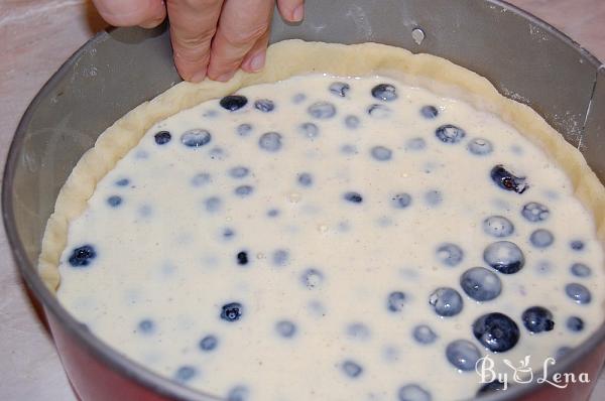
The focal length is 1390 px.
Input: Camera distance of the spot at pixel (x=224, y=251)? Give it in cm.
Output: The spot at pixel (x=224, y=251) sits about 51.6 cm away.
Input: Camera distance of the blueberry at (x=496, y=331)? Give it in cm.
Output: The blueberry at (x=496, y=331) sits about 48.9 cm away.
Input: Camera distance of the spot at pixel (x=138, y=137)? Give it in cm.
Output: The spot at pixel (x=138, y=137) sits about 56.1 cm away.
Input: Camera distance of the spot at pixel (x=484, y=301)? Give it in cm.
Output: The spot at pixel (x=484, y=301) sits about 50.2 cm away.
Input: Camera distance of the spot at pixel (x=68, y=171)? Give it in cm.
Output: The spot at pixel (x=68, y=171) sits about 53.7 cm away.
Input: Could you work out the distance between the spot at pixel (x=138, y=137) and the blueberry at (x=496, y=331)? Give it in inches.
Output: It's about 6.6 in.
